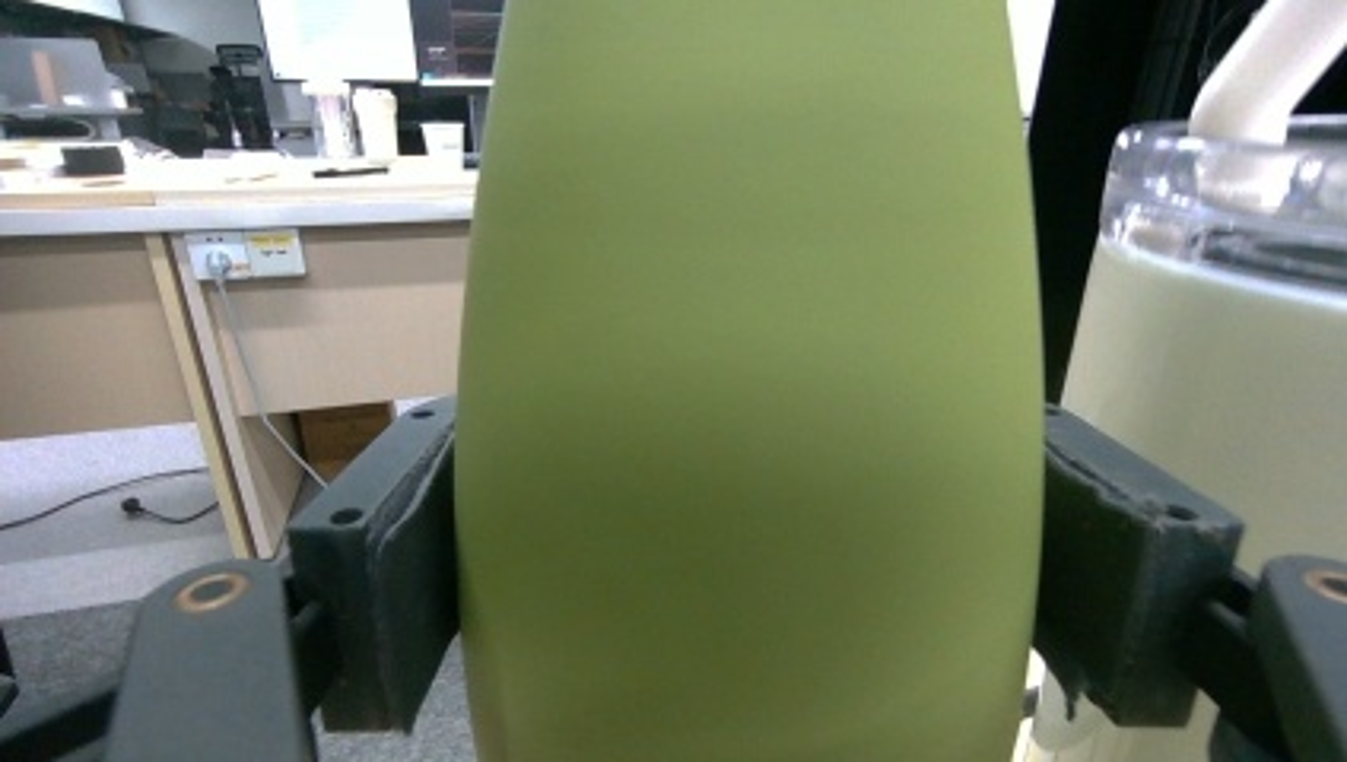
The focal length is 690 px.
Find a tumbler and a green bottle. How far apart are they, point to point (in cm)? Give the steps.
Tumbler: at (1208, 366), depth ~ 10.0 cm
Green bottle: at (748, 395), depth ~ 6.1 cm
Gap across the image ~ 7.2 cm
Depth gap = 10.0 - 6.1 = 3.9 cm
Straight-line distance = sqrt(gap across the image**2 + depth gap**2) = sqrt(7.2**2 + 3.9**2) = 8.2 cm
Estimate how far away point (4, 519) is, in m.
1.522
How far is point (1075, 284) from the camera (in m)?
1.336
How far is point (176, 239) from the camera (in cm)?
112.0
